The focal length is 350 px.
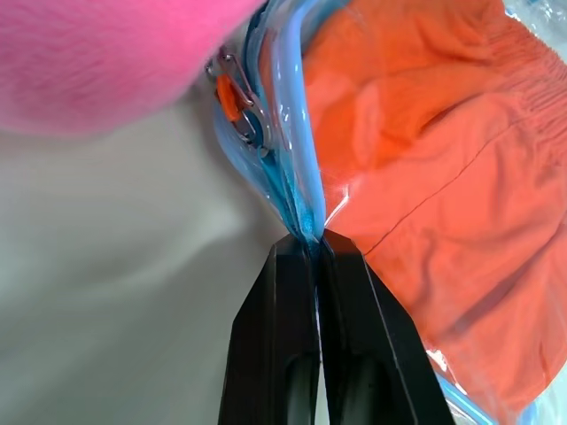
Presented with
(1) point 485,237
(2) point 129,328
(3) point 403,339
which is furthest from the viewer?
(1) point 485,237

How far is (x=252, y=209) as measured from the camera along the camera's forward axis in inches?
4.44

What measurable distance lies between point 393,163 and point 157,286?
0.295 feet

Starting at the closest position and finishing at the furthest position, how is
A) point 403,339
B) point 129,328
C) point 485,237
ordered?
point 403,339
point 129,328
point 485,237

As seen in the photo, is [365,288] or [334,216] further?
[334,216]

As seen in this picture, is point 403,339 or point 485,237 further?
point 485,237

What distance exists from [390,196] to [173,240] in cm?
7.4

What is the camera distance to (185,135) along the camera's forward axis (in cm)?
10.5

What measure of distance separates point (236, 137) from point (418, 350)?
2.68 inches

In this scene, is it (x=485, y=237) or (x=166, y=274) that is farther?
(x=485, y=237)

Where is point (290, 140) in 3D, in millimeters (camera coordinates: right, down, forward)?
(2, -18, 87)

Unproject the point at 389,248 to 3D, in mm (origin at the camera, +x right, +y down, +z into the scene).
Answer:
(37, 12, 118)

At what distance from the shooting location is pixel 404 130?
134 millimetres

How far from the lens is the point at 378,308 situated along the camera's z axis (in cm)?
6.6

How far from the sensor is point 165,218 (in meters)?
0.099

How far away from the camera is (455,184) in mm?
146

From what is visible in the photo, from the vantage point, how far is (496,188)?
0.536ft

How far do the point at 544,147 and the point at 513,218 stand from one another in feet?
0.197

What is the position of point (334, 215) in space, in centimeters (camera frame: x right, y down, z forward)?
(1.7, 0.1, 11.1)

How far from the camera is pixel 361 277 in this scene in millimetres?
71

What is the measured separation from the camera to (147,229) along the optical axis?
9.6 centimetres

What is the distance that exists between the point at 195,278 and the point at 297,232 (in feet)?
0.112

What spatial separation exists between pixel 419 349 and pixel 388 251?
0.058 meters
